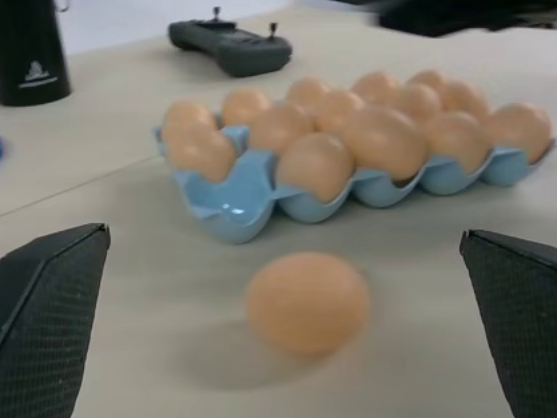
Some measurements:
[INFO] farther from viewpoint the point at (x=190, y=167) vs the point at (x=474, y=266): The point at (x=190, y=167)
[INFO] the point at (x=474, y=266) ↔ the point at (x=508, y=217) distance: 23.3 cm
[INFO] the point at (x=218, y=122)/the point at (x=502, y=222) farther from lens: The point at (x=218, y=122)
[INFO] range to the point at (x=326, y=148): 28.9 cm
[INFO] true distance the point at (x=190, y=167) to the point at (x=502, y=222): 18.5 cm
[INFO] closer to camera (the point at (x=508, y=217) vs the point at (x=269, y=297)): The point at (x=269, y=297)
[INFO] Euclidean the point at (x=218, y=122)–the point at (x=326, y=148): 11.1 cm
